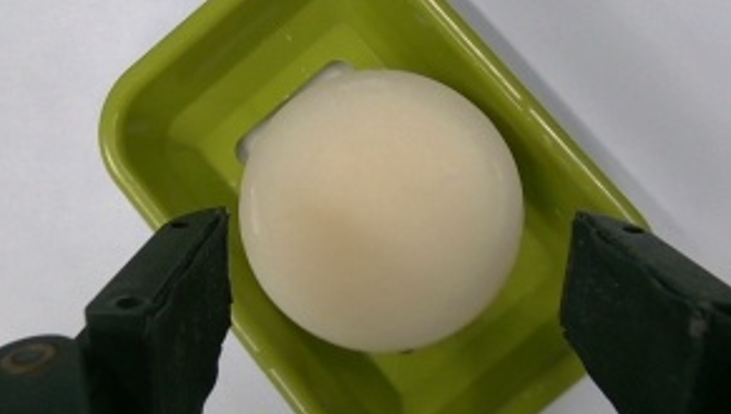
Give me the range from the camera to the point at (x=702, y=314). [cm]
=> about 6.5 centimetres
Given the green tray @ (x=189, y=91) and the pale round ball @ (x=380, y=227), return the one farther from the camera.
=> the green tray
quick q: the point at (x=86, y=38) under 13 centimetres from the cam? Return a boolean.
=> false
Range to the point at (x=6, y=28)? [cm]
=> about 17.5 centimetres
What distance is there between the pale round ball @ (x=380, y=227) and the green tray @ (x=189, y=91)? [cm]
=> about 6.9 centimetres
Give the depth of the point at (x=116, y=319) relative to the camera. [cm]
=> about 6.3 centimetres
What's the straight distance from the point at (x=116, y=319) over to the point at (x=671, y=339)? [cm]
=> about 6.8 centimetres
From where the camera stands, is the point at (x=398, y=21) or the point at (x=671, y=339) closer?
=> the point at (x=671, y=339)
